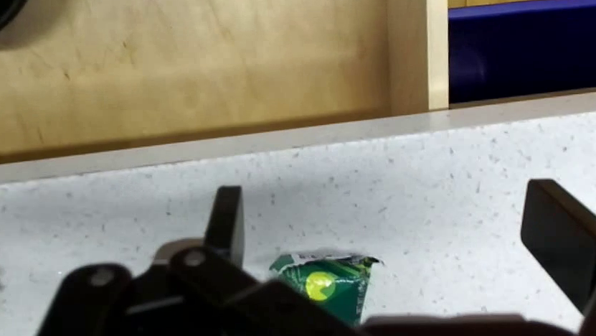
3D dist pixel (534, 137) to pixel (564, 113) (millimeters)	20
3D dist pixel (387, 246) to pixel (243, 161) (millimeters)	87
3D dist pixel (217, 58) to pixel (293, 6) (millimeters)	67
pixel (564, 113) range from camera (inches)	10.3
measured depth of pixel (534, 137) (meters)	0.261
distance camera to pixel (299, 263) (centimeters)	26.2
